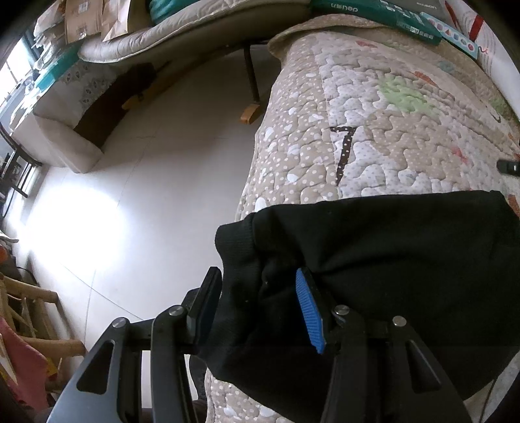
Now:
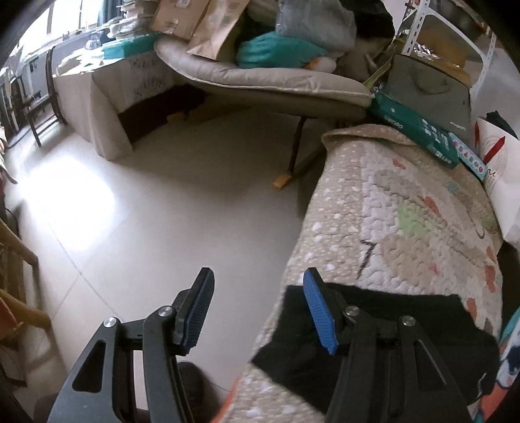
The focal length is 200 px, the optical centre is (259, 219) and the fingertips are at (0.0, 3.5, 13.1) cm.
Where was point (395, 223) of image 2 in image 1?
[380, 97]
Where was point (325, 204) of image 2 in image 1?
[276, 105]
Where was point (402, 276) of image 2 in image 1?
[416, 167]
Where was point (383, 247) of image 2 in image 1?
[369, 130]
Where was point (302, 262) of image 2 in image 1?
[257, 185]
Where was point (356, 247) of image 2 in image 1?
[326, 139]
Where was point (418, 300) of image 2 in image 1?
[451, 199]
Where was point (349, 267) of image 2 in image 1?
[321, 169]
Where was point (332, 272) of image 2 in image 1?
[296, 184]
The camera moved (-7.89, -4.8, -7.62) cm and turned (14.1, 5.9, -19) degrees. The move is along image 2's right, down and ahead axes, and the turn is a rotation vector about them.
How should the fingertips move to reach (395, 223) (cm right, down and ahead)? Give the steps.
In image 1: (380, 97)
Lens distortion: noticeable, but triangulation still works here
With the camera's turn undone = (380, 97) rotated by (-14.1, -5.9, 19) degrees = (366, 196)
Shift in x = 366 − 395 = -29 px
Pixels from centre = 366 − 259 = 107 px
Depth = (focal length × move right − pixels from centre × move ahead) / shift = (200 × (-7.89) − 107 × (-7.62)) / (-29) = (-1578 − (-815.34)) / (-29) = -762.66 / (-29) = 26.3 cm
Right of the camera ≈ 21.5 cm
Down from the camera ≈ 0.7 cm
From the fingertips = (right, down, depth) − fingertips = (21.5, 0.7, 26.3) − (0.0, 3.5, 13.1) = (21.5, -2.8, 13.2) cm
Between the fingers? no
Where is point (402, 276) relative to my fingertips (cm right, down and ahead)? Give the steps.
In image 1: (416, 167)
Lens distortion: too large to triangulate
Depth ≈ 21.5 cm
Right of the camera ≈ 19.8 cm
Down from the camera ≈ 7.9 cm
From the fingertips = (right, down, depth) − fingertips = (19.8, 7.9, 21.5) − (0.0, 3.5, 13.1) = (19.8, 4.4, 8.4) cm
Between the fingers? no
